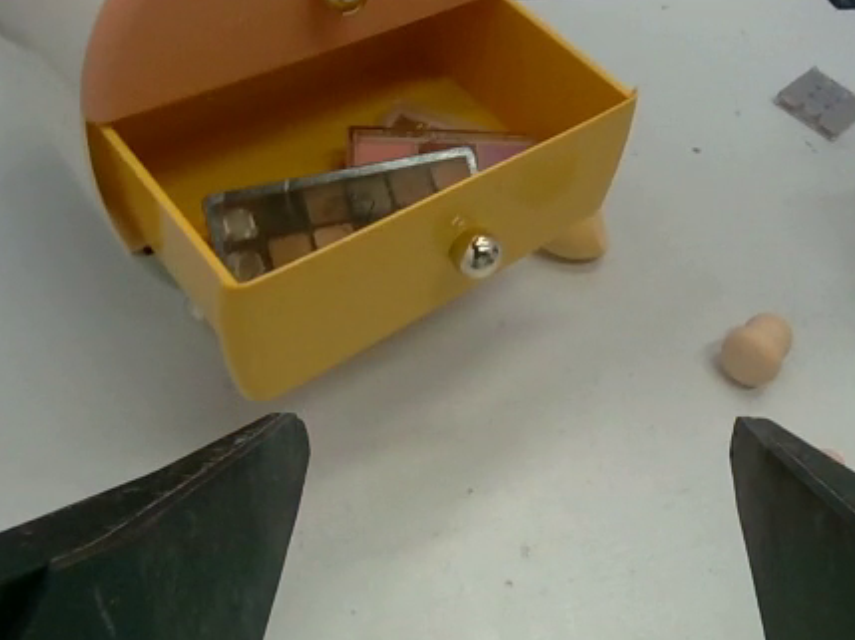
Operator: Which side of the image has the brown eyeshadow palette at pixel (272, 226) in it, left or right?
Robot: Left
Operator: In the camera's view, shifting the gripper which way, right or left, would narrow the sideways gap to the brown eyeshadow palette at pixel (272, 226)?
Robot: Left
